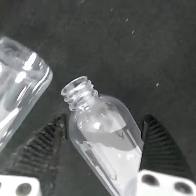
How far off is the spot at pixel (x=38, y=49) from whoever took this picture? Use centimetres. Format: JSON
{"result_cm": 11.8}

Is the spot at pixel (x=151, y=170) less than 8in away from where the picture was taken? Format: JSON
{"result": true}

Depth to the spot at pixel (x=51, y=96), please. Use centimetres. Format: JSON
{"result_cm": 13.0}

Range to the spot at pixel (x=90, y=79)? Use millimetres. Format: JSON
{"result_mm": 127}

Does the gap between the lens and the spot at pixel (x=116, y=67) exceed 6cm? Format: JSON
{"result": true}

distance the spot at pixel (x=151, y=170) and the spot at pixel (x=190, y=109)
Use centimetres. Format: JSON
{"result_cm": 7.6}

